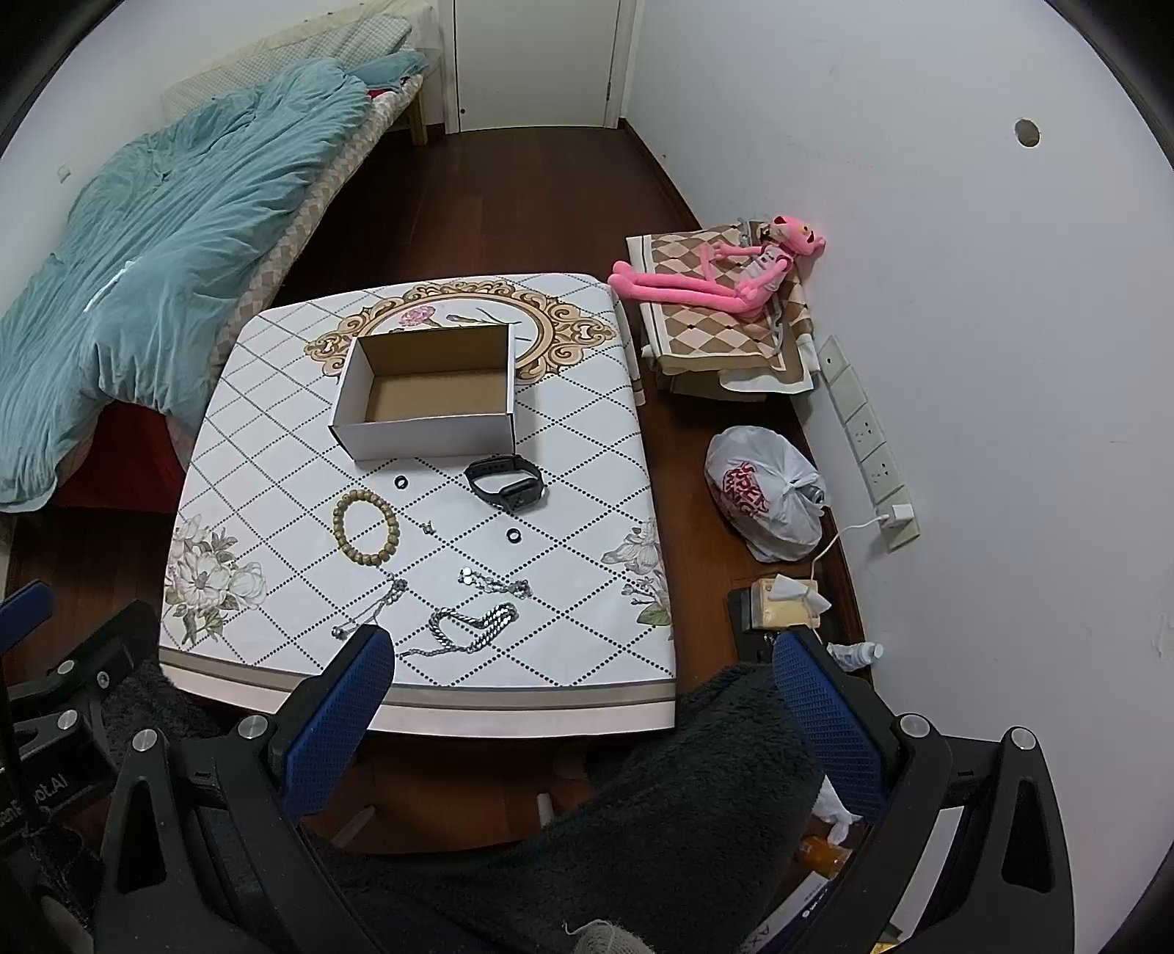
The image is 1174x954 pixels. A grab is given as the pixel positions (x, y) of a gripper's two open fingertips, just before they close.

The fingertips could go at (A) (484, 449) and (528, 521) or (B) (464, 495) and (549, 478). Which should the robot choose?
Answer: B

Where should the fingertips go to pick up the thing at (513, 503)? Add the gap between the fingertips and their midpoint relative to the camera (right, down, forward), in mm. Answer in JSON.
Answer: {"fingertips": [[459, 492], [551, 476]], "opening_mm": 90, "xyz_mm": [-75, -15, 432]}

